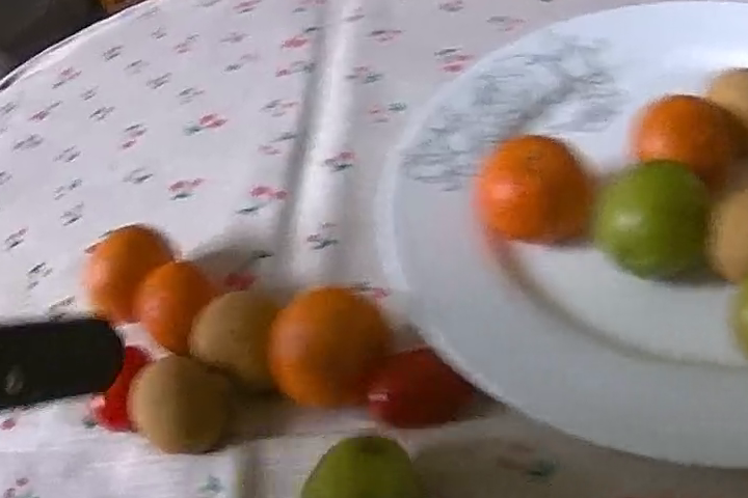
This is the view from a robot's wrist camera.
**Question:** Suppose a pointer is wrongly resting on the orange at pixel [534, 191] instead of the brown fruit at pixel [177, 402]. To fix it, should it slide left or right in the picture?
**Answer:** left

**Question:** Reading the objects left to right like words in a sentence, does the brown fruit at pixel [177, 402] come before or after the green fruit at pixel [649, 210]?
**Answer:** before

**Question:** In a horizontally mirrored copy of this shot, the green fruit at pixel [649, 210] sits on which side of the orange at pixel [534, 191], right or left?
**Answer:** left

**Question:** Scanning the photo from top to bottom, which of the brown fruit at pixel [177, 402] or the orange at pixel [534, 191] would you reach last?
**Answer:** the brown fruit

